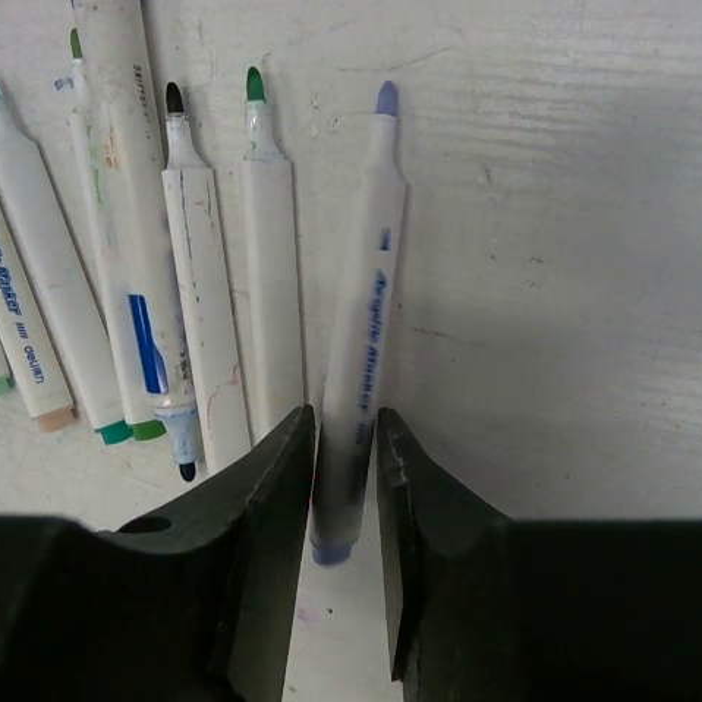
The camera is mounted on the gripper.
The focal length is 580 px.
What is the length of the white pen seen at [356, 351] at its widest or tallest, whichever is longer? Roughly is fine. Say it as you would aloud.
Answer: eleven centimetres
Tell me how far into the scene the white pen seen at [356, 351] sits, measured from the camera. Roughly is fine. Say it as you would aloud.
Answer: twelve centimetres
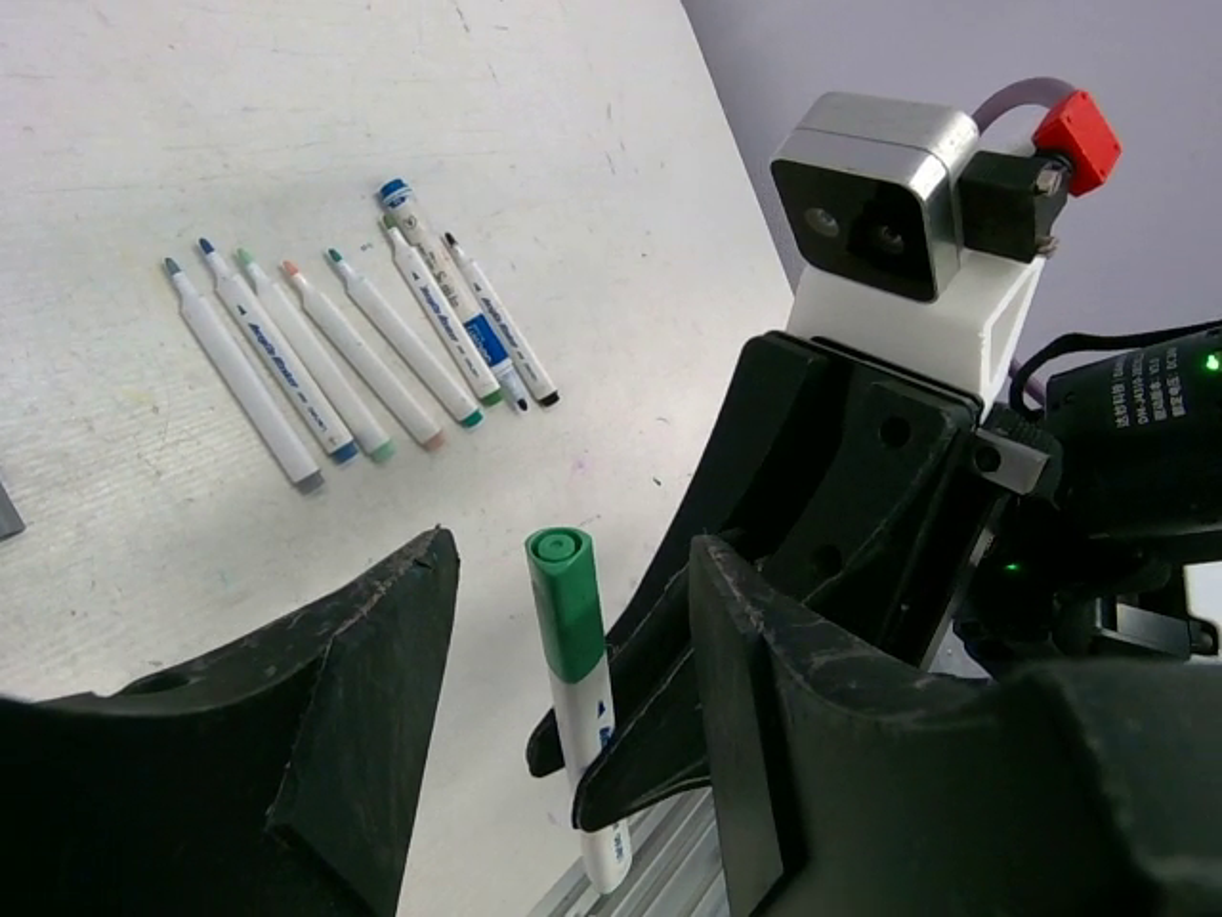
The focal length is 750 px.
Tell me how far into the scene the green cap seen at [558, 553] sits, measured from the camera. Roughly is fine. Say it as you would aloud.
Answer: thirteen centimetres
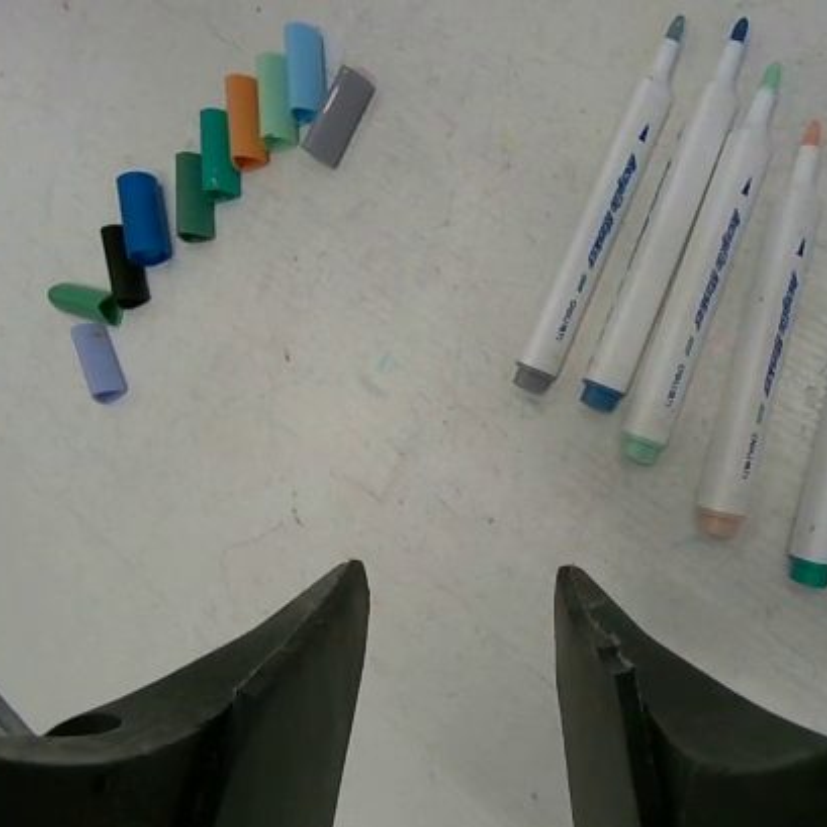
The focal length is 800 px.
Tell me how far into the scene the blue cap seen at [94, 344] sits, measured from the camera. Roughly is fine. Say it as you would aloud.
Answer: thirty-one centimetres
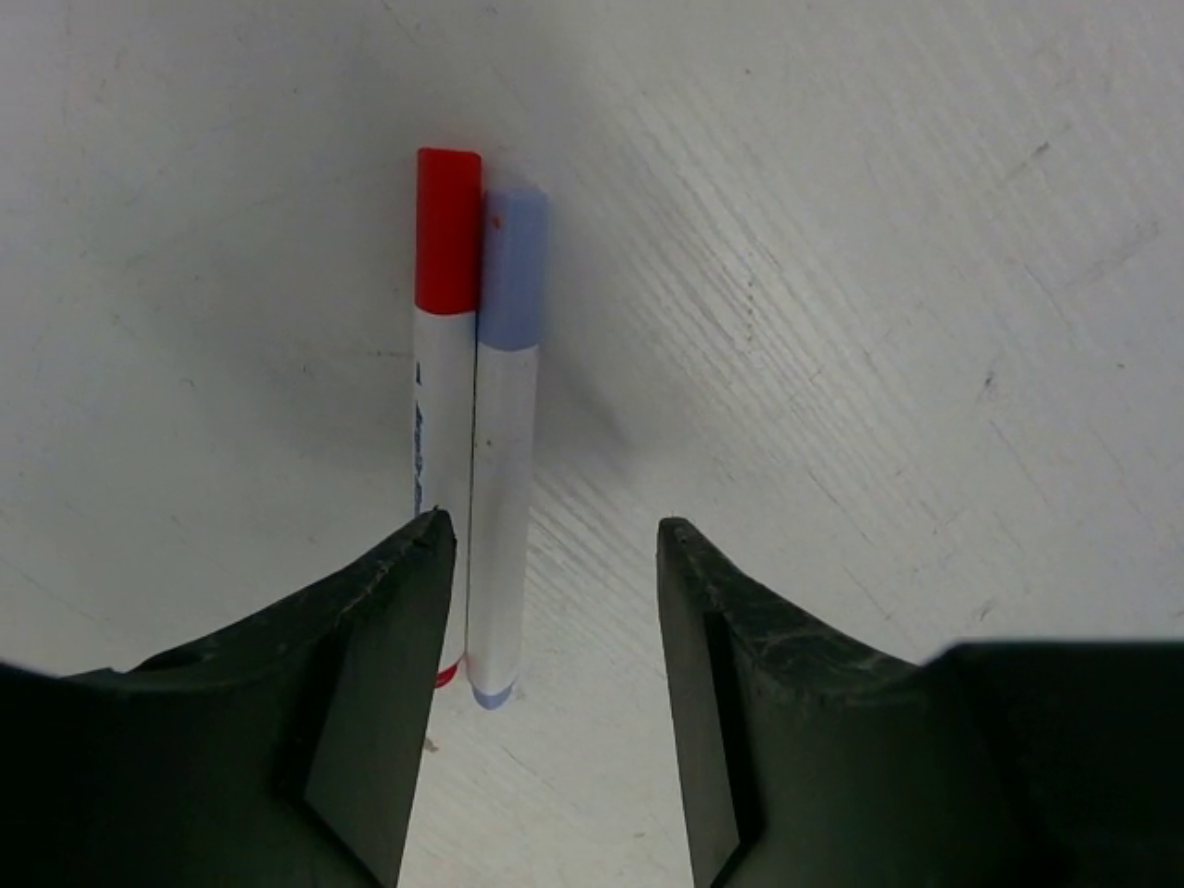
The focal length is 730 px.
Tell me how far into the scene the lilac cap seen at [515, 211] sits, measured from the camera. Roughly is fine. Say it as you would aloud.
Answer: fourteen centimetres
